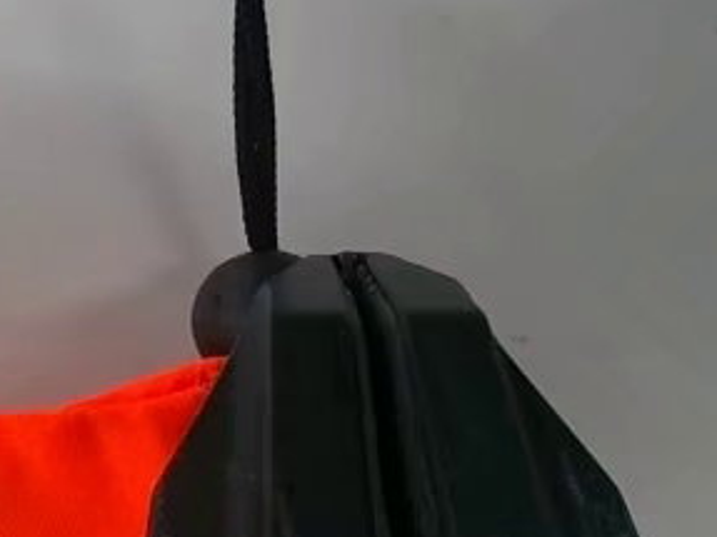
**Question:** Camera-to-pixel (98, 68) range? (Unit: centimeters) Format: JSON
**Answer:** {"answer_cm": 13.0}

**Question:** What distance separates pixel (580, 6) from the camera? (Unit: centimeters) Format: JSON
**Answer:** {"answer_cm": 16.0}

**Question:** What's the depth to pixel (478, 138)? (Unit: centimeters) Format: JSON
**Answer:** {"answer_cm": 14.0}

